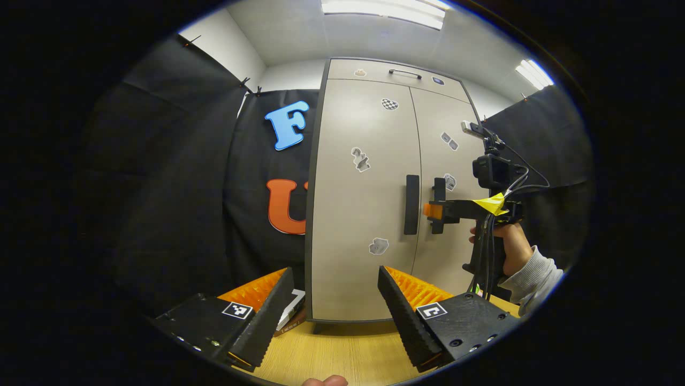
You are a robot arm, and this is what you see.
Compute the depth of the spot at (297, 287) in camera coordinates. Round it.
around 78 cm
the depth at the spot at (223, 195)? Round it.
around 74 cm
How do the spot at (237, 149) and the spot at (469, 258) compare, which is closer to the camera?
the spot at (469, 258)
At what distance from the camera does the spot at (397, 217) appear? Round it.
around 37 cm
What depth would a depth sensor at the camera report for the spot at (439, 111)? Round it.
around 39 cm
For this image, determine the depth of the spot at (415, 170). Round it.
around 38 cm
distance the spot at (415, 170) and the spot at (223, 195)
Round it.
around 87 cm
